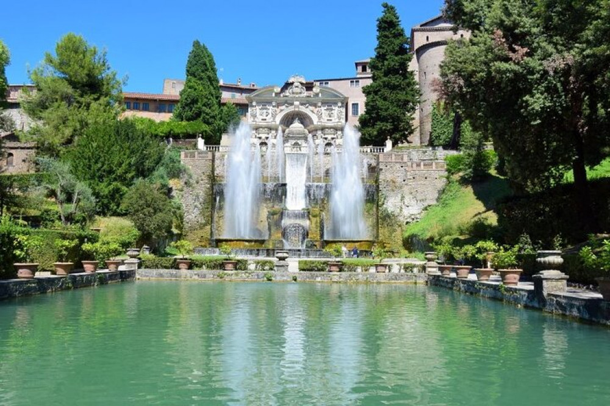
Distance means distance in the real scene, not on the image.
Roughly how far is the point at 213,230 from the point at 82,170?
9.74 meters

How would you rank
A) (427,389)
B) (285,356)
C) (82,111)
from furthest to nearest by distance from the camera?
1. (82,111)
2. (285,356)
3. (427,389)

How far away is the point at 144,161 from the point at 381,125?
20.7 m

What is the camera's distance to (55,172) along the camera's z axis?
35.2m

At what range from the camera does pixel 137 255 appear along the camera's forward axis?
26750 mm

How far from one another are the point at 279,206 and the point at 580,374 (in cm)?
3499

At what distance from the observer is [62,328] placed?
426 inches

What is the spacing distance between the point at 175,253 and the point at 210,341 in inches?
1035

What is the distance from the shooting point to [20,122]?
6512 cm

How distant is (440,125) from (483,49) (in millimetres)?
32660

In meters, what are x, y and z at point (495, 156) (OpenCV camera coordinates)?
(13.78, -3.37, 42.62)

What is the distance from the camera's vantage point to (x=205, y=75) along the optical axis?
59500 mm

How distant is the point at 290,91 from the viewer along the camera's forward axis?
6366cm

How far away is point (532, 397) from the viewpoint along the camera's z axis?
650cm

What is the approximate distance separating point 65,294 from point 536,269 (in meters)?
15.1

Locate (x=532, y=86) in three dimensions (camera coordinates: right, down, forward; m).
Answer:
(7.80, -3.99, 20.25)

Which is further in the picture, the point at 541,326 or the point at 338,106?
the point at 338,106

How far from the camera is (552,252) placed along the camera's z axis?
14.9m

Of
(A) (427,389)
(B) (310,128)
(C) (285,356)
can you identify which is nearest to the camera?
(A) (427,389)

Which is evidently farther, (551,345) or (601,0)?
(601,0)

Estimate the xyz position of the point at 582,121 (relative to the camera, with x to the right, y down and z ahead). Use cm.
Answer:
(960, -284, 2038)

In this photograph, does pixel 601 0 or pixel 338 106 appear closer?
pixel 601 0

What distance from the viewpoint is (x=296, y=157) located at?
47.1 metres
